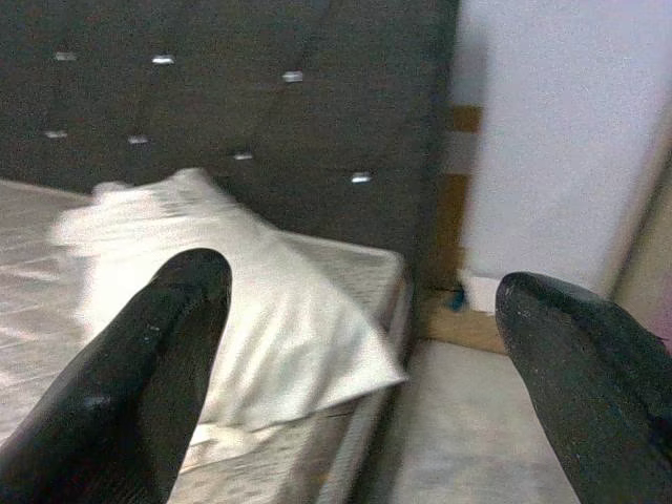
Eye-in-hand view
The spot at [182, 162] appears at a camera distance of nine hundred sixty-nine millimetres.
The spot at [193, 389] appears at a camera distance of eighty millimetres.
The spot at [523, 318] appears at a camera distance of ninety-two millimetres.
The spot at [213, 202] appears at a camera distance of seven hundred sixty-three millimetres.
